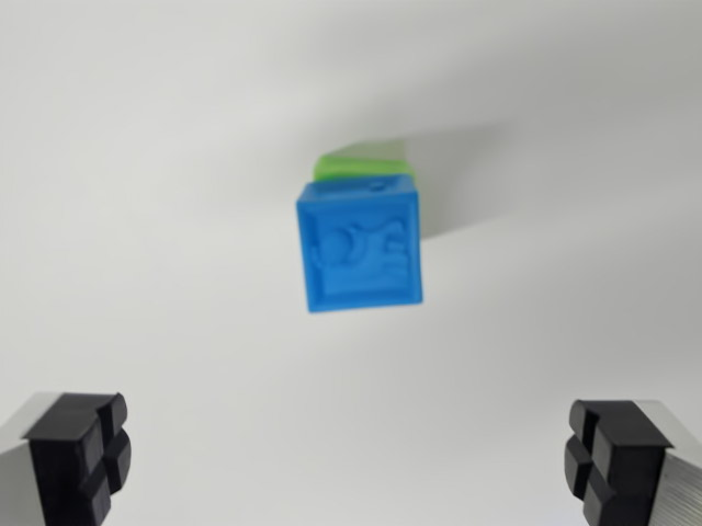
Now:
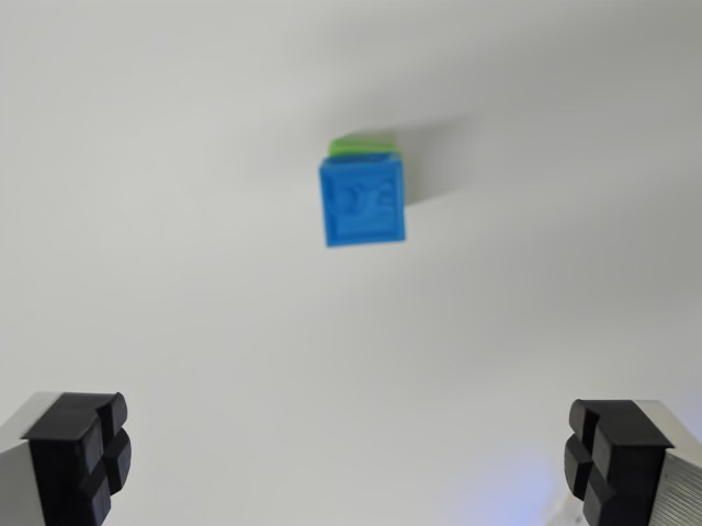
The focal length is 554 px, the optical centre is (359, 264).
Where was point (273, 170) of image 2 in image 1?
[243, 195]
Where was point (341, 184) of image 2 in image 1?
[329, 224]
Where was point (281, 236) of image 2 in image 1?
[255, 280]
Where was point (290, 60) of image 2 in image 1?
[262, 49]
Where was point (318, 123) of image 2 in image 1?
[302, 133]
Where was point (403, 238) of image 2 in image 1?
[419, 300]
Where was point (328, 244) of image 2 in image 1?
[311, 310]
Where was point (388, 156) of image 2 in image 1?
[397, 181]
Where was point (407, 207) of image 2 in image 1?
[420, 242]
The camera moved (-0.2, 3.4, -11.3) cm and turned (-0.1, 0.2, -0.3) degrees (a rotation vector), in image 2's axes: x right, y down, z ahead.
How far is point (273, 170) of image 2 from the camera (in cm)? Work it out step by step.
In image 1: (243, 195)
Lens distortion: small
Without the rotation = (243, 195) rotated by (0.1, -0.2, 0.3) degrees = (241, 193)
Shift in x = 241 − 273 = -32 px
Pixels from centre = 241 − 359 = -118 px
Depth = (focal length × move right − pixels from centre × move ahead) ÷ shift = (554 × (-0.2) − (-118) × (-11.3)) ÷ (-32) = (-110.8 − 1333.4) ÷ (-32) = -1444.2 ÷ (-32) = 45.1 cm
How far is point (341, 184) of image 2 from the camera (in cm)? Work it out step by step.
In image 1: (329, 224)
Lens distortion: small
Without the rotation = (329, 224) rotated by (0.1, -0.2, 0.3) degrees = (327, 223)
Shift in y = 223 − 184 = 39 px
Pixels from centre = 223 − 264 = -41 px
Depth = (focal length × move down − pixels from centre × move ahead) ÷ shift = (554 × 3.4 − (-41) × (-11.3)) ÷ 39 = (1883.6 − 463.3) ÷ 39 = 1420.3 ÷ 39 = 36.4 cm
